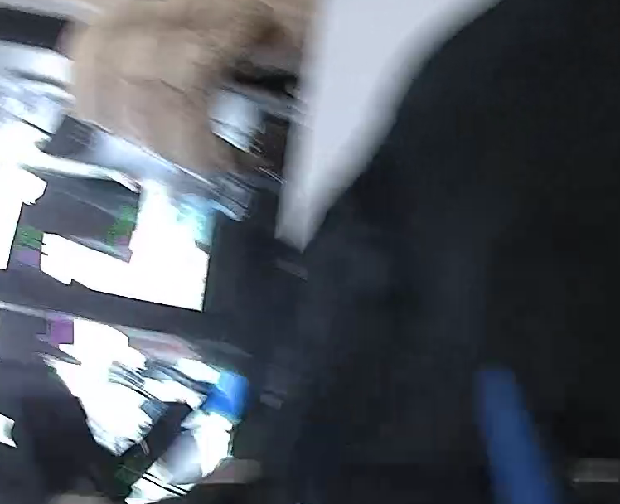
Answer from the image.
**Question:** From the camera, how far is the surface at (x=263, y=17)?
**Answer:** 1.423 m

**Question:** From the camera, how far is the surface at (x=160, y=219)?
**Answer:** 2.781 m

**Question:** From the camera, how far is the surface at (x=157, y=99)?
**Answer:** 1.337 m

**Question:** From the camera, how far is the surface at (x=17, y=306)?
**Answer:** 1.247 m

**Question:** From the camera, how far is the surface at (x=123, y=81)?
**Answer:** 1.308 m

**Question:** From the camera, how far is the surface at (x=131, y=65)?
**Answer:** 1.297 m

